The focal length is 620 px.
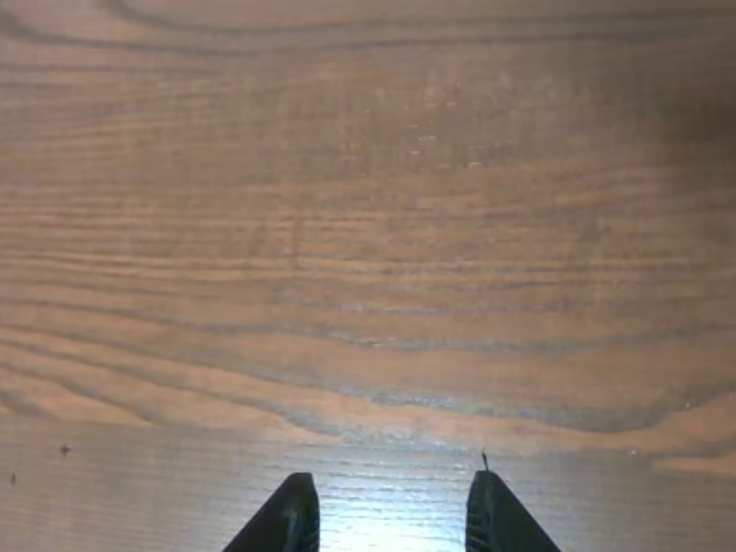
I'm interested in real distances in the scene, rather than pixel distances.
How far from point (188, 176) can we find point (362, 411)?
0.157m

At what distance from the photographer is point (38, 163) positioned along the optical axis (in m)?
0.368

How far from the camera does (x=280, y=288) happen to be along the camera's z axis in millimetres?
313

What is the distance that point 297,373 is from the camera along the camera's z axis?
305mm

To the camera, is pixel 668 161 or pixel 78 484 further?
pixel 78 484

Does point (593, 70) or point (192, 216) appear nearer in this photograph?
point (593, 70)

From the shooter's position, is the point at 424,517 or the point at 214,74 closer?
the point at 424,517

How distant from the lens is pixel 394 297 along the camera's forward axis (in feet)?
0.968

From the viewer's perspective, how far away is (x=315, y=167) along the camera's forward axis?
315 mm

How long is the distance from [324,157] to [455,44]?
3.33 inches

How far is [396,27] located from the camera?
311mm

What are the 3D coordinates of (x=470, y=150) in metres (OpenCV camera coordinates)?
(0.049, -0.060, 0.293)

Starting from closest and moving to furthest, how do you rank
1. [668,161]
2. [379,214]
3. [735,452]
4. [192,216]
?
1. [735,452]
2. [668,161]
3. [379,214]
4. [192,216]

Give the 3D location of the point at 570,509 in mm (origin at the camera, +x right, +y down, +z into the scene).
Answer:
(89, 102, 261)

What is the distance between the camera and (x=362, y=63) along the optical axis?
1.031 ft

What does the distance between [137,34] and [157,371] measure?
19.1 cm

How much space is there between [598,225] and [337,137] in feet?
0.441

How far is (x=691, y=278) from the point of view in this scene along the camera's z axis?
0.843ft

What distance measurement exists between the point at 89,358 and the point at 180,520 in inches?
4.02

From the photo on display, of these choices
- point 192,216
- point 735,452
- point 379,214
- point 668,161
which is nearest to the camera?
point 735,452

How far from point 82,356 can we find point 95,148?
118 mm

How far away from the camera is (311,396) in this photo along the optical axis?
30.2cm

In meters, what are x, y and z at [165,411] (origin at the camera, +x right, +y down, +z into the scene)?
(-0.106, 0.071, 0.325)
